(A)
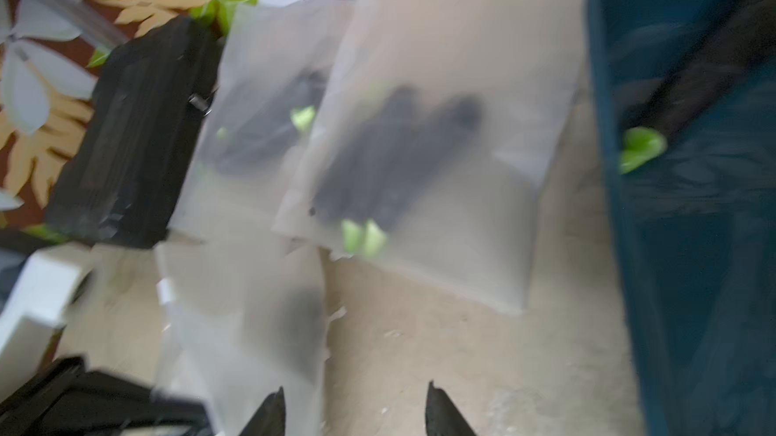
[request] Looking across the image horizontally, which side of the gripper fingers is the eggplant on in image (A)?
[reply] left
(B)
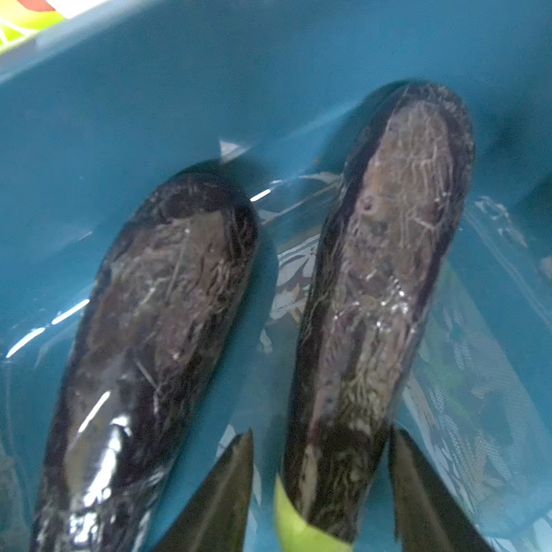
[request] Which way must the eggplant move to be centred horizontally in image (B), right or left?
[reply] left
